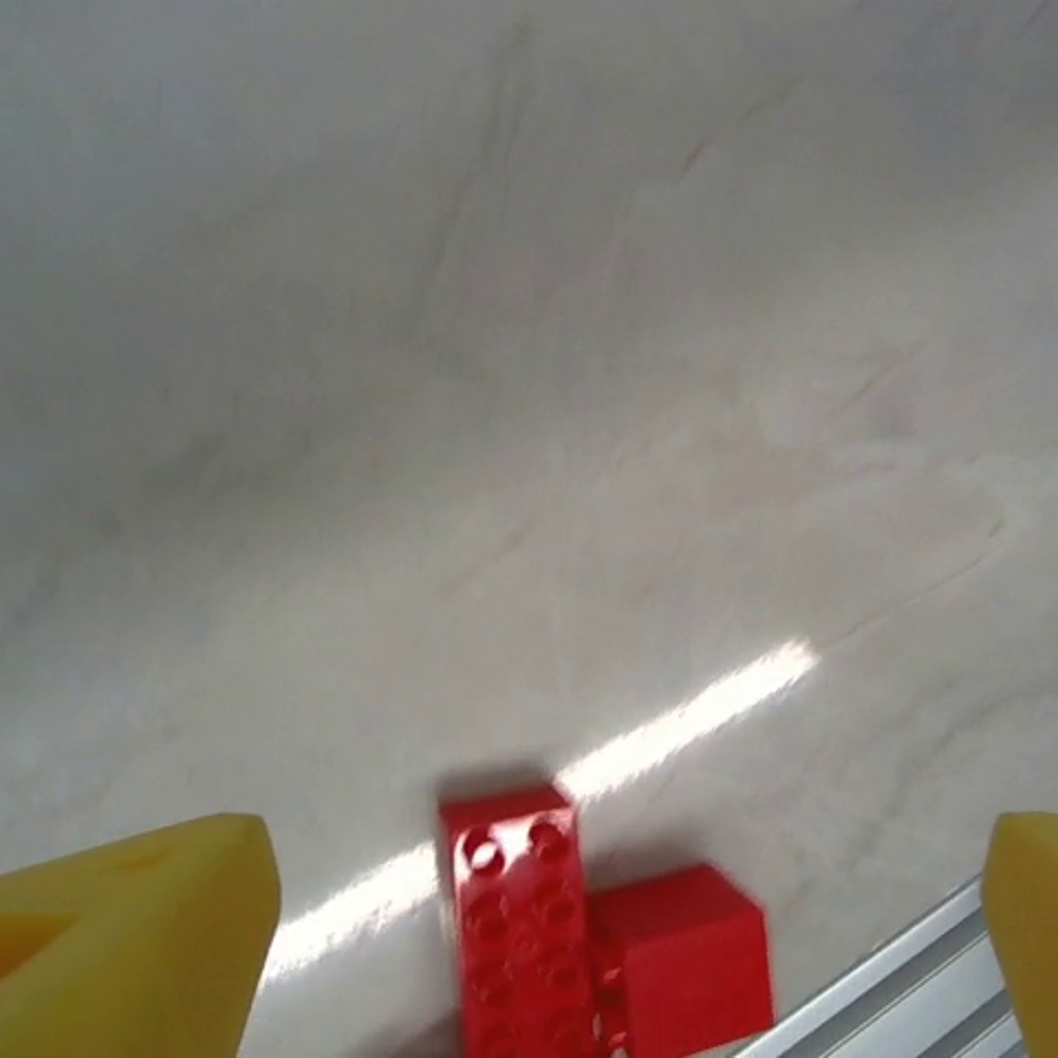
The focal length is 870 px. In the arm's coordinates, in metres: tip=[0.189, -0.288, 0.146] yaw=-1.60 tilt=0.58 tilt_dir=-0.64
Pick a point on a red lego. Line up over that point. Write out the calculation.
Red lego: pixel (682, 937)
Spot straight below the gripper: (438, 679)
Offset right in the picture ≈ 0.053 m
Offset up in the picture ≈ -0.062 m
Picture right, in the arm's axes = (cos(yaw), sin(yaw)) = (cos(-1.60), sin(-1.60)) = (-0.029, -1.000)
Picture up, in the arm's axes = (-sin(yaw), cos(yaw)) = (1.000, -0.029)
Move = offset right × picture right + offset up × picture up = 0.053 × (-0.029, -1.000) + (-0.062) × (1.000, -0.029) = (-0.064, -0.051) m
New position = tip + move = (0.189, -0.288) + (-0.064, -0.051) = (0.125, -0.339) m
Length of the move = √((-0.064)² + (-0.051)²) = 0.082 m
Lined up to begin with (within 0.02 m)? 0.082 ≥ 0.02, so no
